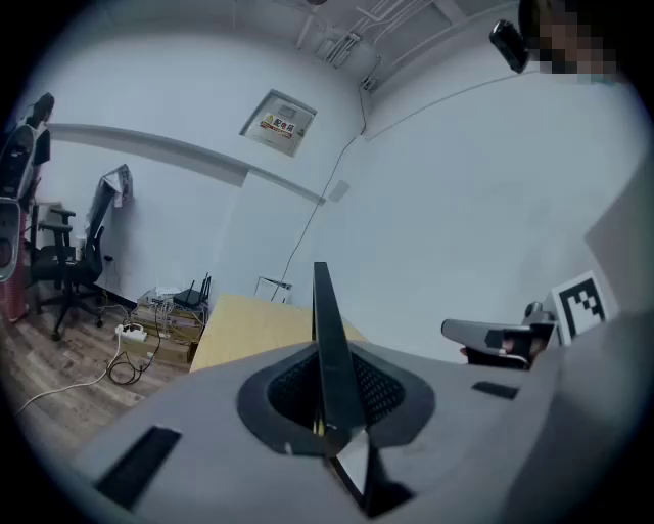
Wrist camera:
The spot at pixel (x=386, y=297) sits 0.63 meters from the camera.
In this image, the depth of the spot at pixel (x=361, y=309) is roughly 0.72 meters.
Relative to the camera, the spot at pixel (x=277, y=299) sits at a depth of 1.15 meters.
